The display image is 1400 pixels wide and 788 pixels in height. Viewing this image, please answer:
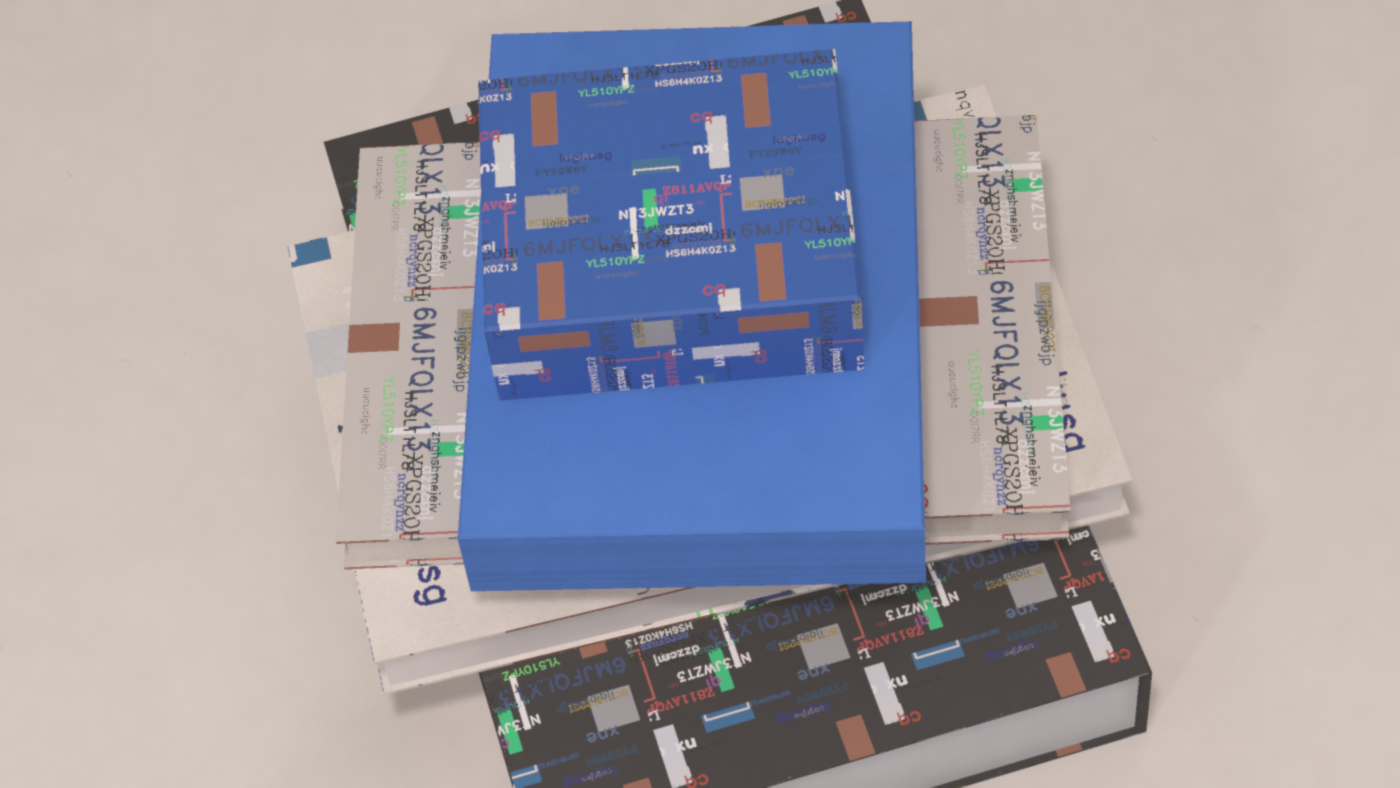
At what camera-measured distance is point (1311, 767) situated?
0.801 metres

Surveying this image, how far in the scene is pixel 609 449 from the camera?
0.763 meters

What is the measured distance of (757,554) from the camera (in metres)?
0.756

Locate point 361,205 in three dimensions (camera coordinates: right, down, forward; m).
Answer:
(-0.087, -0.049, 0.840)

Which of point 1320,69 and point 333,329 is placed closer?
point 333,329

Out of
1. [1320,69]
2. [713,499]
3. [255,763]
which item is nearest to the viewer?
[713,499]

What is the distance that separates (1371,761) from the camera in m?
0.801

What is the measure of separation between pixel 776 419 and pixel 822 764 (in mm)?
84

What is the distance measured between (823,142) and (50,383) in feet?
0.808

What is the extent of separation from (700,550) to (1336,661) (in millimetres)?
174

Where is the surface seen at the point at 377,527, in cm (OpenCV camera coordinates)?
(-7.8, 3.2, 78.5)

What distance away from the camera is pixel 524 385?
0.767m

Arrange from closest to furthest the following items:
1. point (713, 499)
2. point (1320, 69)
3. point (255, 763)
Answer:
point (713, 499), point (255, 763), point (1320, 69)

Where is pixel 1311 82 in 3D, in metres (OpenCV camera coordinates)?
(0.173, -0.088, 0.919)

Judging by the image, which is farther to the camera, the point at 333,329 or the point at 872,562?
the point at 333,329

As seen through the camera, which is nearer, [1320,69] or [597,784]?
[597,784]

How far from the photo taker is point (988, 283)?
0.813m

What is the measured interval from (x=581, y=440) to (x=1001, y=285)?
0.120 metres

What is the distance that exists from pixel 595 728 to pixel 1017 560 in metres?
0.112

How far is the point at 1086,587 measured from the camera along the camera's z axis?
797 millimetres

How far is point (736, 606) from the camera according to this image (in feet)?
2.623

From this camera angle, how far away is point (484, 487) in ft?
2.491

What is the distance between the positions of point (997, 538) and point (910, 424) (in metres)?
0.044
